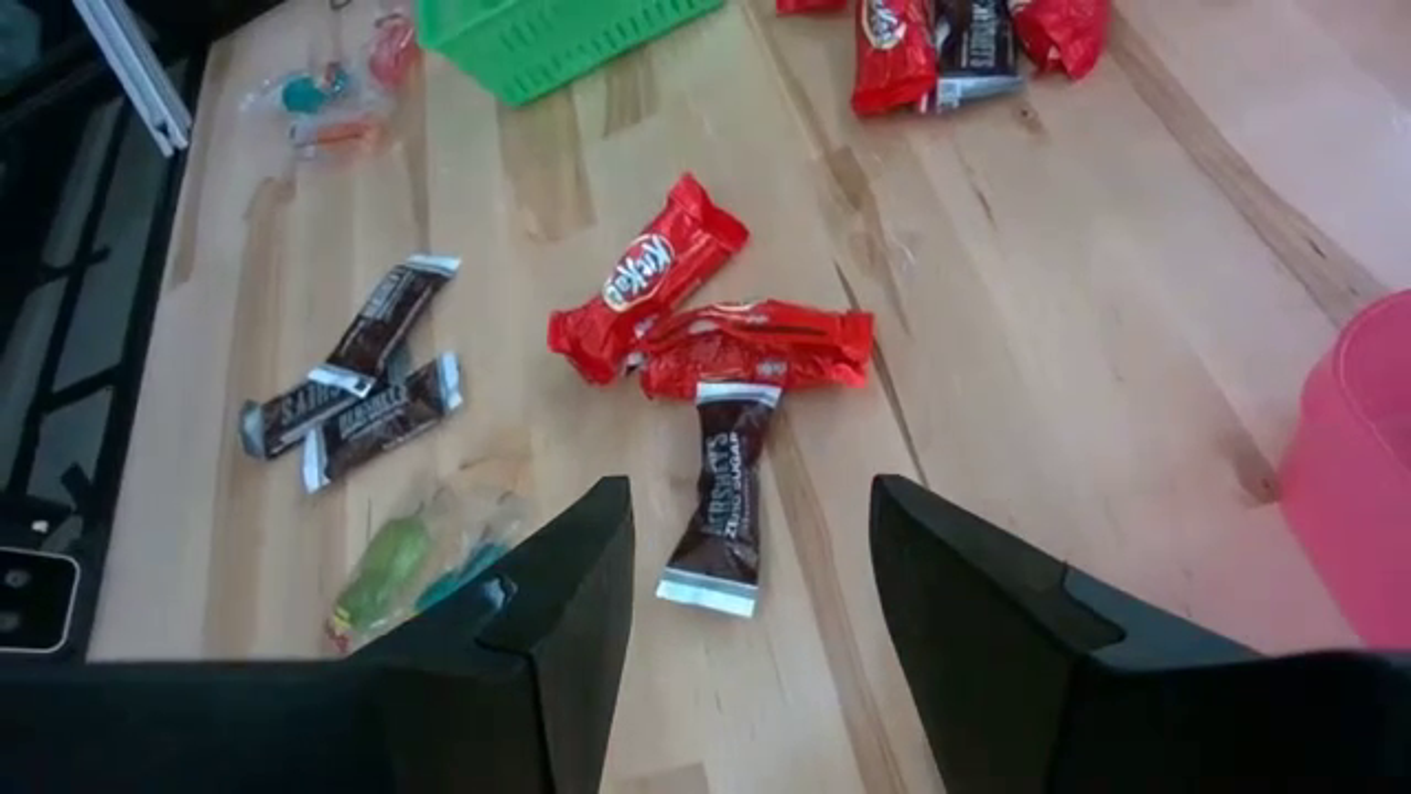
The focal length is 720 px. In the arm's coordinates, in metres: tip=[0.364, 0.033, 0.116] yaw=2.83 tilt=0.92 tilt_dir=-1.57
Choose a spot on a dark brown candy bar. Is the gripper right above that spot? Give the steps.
Dark brown candy bar: at (713, 570)
Going straight down, the gripper lands at: (893, 638)
Offset right in the picture ≈ -0.050 m
Offset up in the picture ≈ 0.022 m
Picture right, in the arm's axes = (cos(yaw), sin(yaw)) = (cos(2.83), sin(2.83)) = (-0.952, 0.307)
Picture up, in the arm's axes = (-sin(yaw), cos(yaw)) = (-0.307, -0.952)
Move = offset right · picture right + offset up · picture up = -0.050 · (-0.952, 0.307) + 0.022 · (-0.307, -0.952) = (0.041, -0.036) m
Goal = tip + move = (0.364, 0.033) + (0.041, -0.036) = (0.405, -0.003) m
Distance to move = √(0.041² + (-0.036)²) = 0.055 m
Lined up (within 0.02 m)? 0.055 ≥ 0.02, so no
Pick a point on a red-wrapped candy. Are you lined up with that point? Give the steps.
Red-wrapped candy: at (693, 239)
Going straight down, the gripper lands at: (893, 638)
Offset right in the picture ≈ -0.053 m
Offset up in the picture ≈ 0.145 m
Picture right, in the arm's axes = (cos(yaw), sin(yaw)) = (cos(2.83), sin(2.83)) = (-0.952, 0.307)
Picture up, in the arm's axes = (-sin(yaw), cos(yaw)) = (-0.307, -0.952)
Move = offset right · picture right + offset up · picture up = -0.053 · (-0.952, 0.307) + 0.145 · (-0.307, -0.952) = (0.006, -0.154) m
Goal = tip + move = (0.364, 0.033) + (0.006, -0.154) = (0.370, -0.121) m
Distance to move = √(0.006² + (-0.154)²) = 0.154 m
Lined up (within 0.02 m)? 0.154 ≥ 0.02, so no
